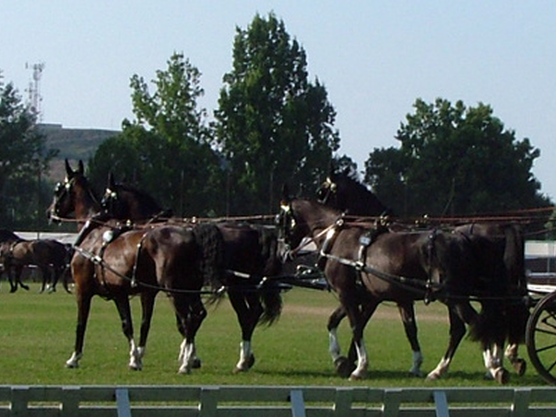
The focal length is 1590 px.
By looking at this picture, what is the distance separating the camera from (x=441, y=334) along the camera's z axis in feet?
115

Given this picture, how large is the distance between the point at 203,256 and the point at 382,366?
3.36 m

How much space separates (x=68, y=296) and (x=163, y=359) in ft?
110

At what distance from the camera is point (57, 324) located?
116 feet

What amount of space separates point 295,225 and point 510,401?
8497 mm

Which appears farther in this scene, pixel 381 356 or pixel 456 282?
pixel 381 356

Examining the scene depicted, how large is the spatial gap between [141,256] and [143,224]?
1495 millimetres

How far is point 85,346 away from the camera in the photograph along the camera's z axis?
27129mm

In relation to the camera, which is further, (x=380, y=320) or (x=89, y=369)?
(x=380, y=320)

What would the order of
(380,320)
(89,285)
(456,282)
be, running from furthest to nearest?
(380,320), (89,285), (456,282)

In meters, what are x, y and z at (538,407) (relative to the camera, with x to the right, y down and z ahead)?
(2.32, 1.78, 14.05)

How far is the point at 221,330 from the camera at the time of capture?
114ft

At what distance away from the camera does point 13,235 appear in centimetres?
6283

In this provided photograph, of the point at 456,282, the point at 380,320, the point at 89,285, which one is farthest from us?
the point at 380,320

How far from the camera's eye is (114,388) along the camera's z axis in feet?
45.2

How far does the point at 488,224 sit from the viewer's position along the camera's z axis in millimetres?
19626

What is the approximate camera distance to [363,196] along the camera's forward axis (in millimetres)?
22746

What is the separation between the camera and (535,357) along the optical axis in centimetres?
1509

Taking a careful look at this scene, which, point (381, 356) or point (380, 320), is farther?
point (380, 320)

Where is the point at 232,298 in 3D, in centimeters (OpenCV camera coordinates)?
(-62, 124, 2205)

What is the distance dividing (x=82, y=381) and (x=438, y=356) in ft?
28.5

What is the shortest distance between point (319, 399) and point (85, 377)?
6.85 m

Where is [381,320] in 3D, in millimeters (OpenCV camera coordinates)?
(2853, 3092, 43860)
